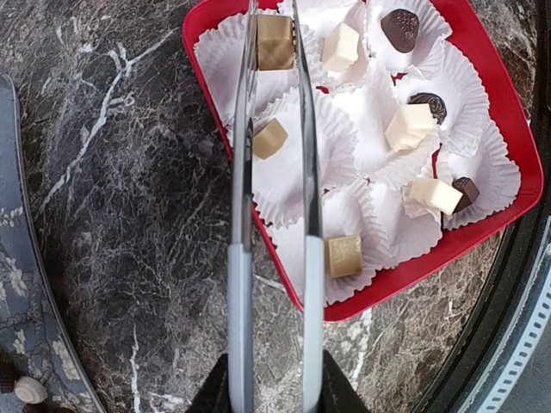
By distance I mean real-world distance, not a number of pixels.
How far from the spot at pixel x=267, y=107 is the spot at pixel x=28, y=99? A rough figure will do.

205 millimetres

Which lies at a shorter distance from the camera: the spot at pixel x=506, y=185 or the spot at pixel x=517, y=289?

The spot at pixel x=506, y=185

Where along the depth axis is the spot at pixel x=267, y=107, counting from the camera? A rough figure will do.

180 millimetres

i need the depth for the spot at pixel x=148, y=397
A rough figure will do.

79 millimetres

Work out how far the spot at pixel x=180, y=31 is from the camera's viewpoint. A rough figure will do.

185 millimetres

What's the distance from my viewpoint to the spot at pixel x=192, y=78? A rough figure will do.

187 millimetres

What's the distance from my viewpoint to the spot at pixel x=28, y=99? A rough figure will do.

182 millimetres

